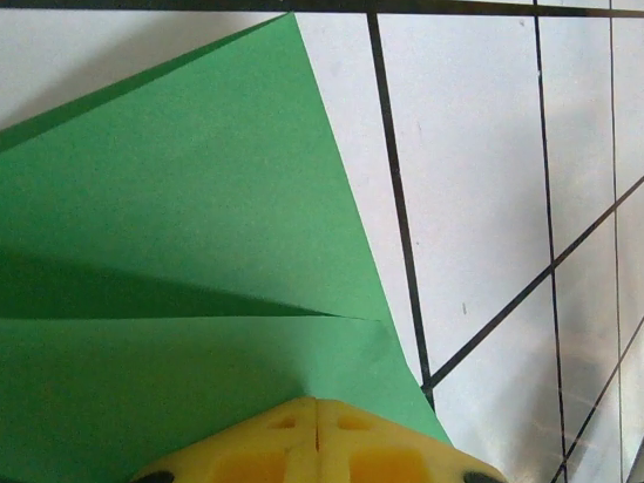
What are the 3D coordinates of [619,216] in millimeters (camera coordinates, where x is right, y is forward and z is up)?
(173, 275, 15)

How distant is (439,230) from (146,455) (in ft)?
0.31

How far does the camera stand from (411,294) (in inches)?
4.87

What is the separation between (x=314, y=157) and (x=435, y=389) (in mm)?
81

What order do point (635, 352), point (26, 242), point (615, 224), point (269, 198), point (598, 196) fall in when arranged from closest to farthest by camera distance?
point (26, 242) < point (269, 198) < point (598, 196) < point (615, 224) < point (635, 352)

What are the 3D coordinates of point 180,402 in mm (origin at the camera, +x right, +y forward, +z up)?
(-22, 70, -25)

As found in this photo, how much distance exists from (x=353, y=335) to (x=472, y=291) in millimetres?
60

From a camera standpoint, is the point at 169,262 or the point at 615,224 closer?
the point at 169,262

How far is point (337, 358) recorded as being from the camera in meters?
0.10

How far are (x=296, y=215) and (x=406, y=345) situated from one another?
5.3cm

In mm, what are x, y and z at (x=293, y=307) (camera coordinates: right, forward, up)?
(-5, 90, -13)

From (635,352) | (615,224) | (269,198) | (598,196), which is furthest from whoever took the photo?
(635,352)

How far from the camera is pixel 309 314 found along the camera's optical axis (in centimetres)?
9.3

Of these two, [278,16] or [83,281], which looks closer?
[83,281]

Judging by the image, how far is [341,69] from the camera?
101 mm

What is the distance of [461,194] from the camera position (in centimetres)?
14.0

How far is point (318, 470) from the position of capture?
6.4 centimetres

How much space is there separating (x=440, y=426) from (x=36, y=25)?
12.9 centimetres

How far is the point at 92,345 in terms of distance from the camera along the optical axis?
0.06 metres

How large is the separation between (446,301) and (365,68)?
7.0 cm

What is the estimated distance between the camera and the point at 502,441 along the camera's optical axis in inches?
6.72

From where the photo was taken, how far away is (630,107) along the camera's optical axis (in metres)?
0.28

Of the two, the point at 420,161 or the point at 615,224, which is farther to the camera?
the point at 615,224
